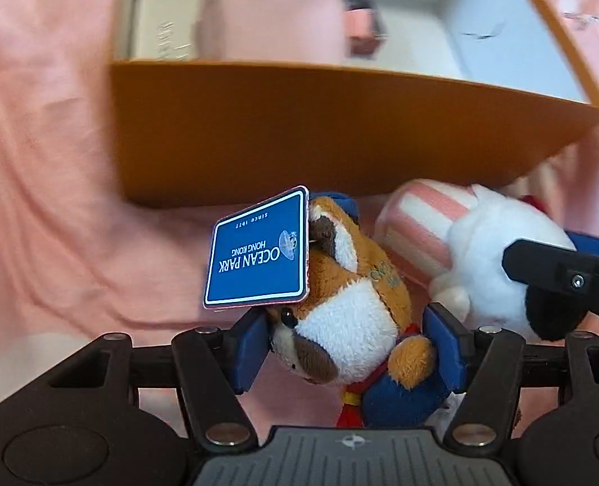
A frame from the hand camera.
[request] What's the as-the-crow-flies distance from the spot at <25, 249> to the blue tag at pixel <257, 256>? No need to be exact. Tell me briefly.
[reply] About 12 cm apart.
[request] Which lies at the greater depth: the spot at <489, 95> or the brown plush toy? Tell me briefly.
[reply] Farther: the spot at <489, 95>
